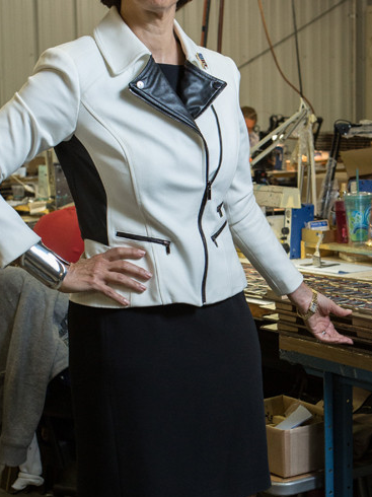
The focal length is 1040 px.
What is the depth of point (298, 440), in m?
2.320
